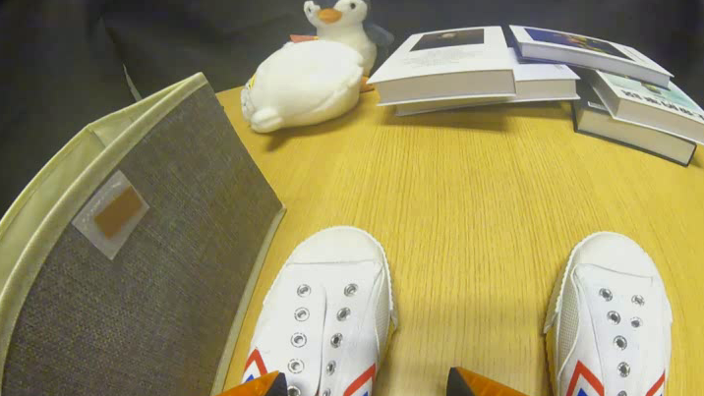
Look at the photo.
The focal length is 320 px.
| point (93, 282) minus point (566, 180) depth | -14 cm |
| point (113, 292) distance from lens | 13 cm |
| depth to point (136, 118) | 22 cm |
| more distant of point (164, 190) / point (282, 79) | Point (282, 79) |
